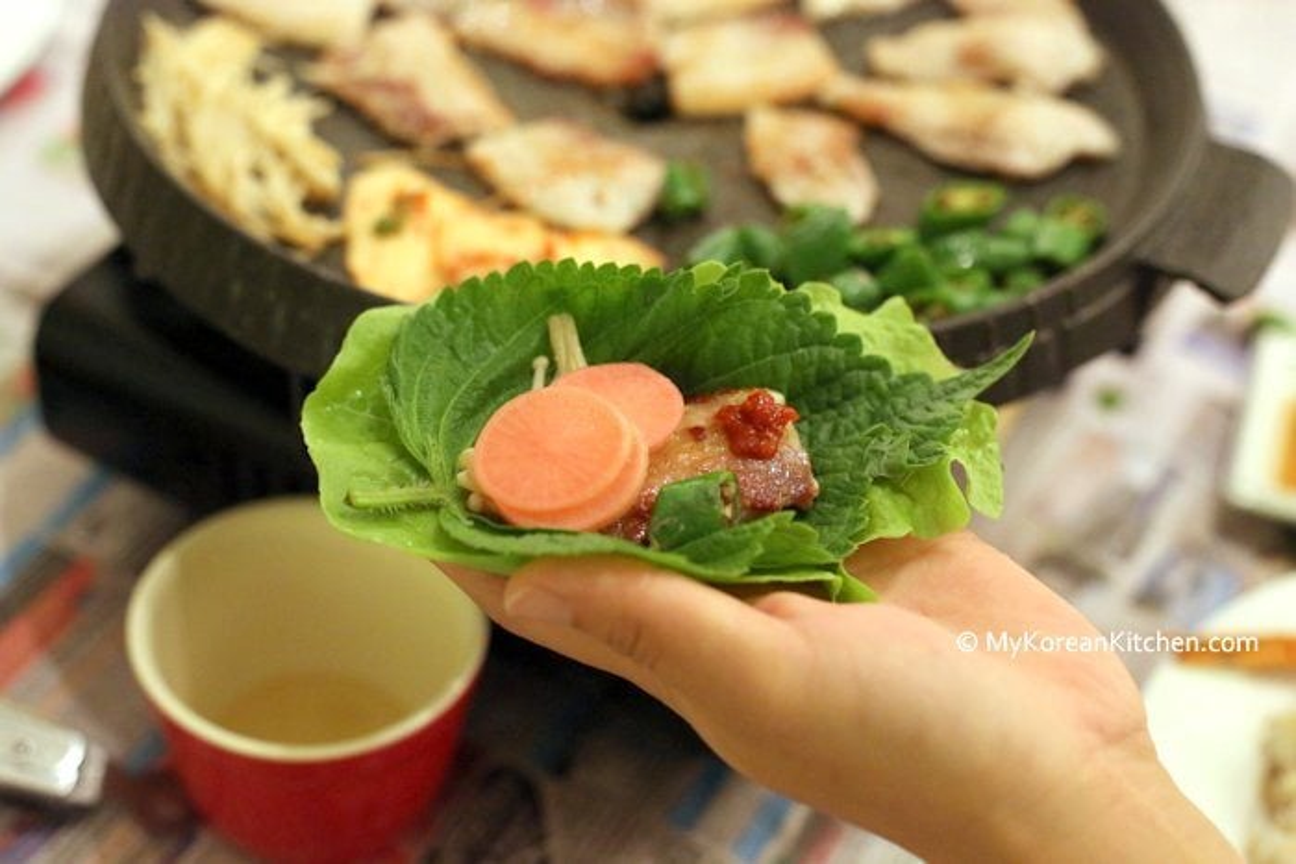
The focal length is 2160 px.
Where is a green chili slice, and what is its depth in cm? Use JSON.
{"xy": [961, 206], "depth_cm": 67.0}
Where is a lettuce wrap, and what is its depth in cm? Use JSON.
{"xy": [702, 350], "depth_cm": 51.1}
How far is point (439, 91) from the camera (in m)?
0.706
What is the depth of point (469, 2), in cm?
75.3
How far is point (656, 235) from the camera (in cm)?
67.4
